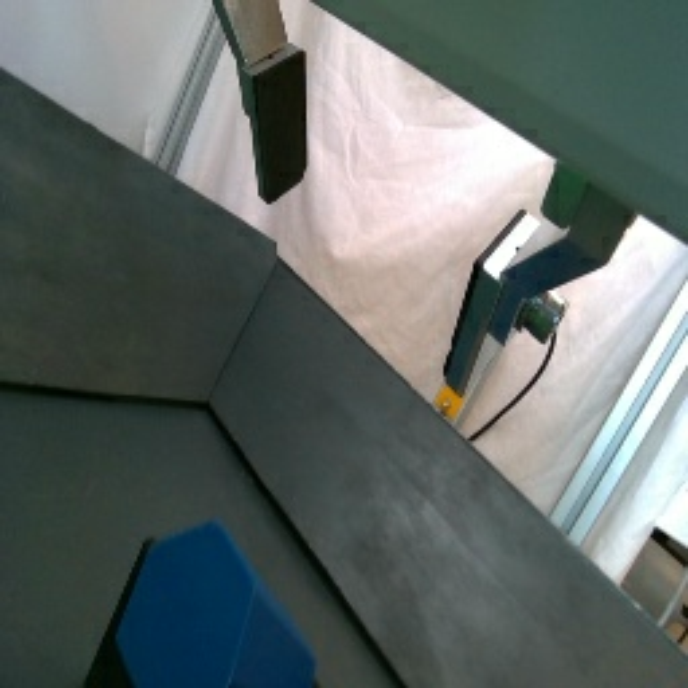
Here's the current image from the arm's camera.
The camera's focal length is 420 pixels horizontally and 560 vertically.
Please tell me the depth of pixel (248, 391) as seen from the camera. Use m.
0.524
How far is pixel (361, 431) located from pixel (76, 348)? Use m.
0.301
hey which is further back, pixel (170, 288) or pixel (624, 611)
pixel (170, 288)
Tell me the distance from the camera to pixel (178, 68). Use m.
0.986
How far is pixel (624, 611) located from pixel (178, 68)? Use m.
1.109
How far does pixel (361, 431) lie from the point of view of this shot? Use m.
0.497
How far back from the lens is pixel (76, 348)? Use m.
0.388
